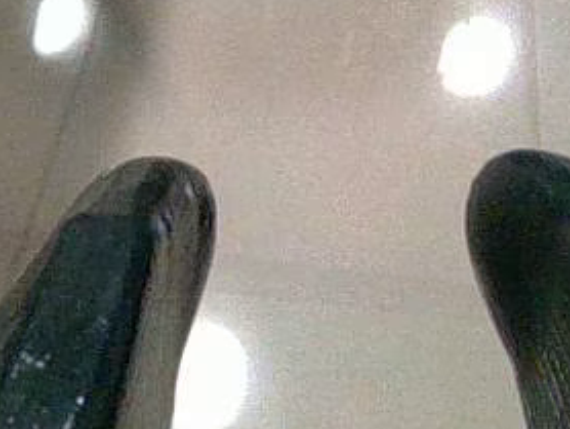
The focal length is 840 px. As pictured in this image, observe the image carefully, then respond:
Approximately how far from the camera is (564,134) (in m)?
0.879

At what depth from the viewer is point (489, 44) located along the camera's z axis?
3.036 feet

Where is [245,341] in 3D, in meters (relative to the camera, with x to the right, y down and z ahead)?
(-0.037, 0.116, 0.795)

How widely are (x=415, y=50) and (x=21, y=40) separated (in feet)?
1.480

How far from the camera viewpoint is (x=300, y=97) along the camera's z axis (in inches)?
35.55

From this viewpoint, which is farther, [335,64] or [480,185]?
[335,64]

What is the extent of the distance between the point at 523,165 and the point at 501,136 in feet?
2.656

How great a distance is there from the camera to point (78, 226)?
0.252 ft

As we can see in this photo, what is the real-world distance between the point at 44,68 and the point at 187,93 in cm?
16.9

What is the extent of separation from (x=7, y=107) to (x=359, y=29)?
15.85 inches

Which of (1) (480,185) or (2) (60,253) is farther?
(1) (480,185)

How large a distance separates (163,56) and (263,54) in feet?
0.373

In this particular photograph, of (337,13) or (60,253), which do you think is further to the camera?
(337,13)

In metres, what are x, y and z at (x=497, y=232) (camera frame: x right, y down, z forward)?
(0.024, 0.002, 0.097)

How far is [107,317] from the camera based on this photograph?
0.216 ft

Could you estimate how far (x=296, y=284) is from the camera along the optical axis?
0.817m

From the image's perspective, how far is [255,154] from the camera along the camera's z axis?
2.872ft

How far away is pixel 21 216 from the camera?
0.860 metres

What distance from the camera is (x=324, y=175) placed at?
86.2 centimetres

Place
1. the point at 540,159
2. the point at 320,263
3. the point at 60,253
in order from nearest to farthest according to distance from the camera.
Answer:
the point at 60,253 < the point at 540,159 < the point at 320,263

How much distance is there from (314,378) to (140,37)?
0.432 m

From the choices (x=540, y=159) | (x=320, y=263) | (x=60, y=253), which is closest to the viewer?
(x=60, y=253)

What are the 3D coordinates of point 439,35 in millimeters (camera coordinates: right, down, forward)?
(175, -202, 932)
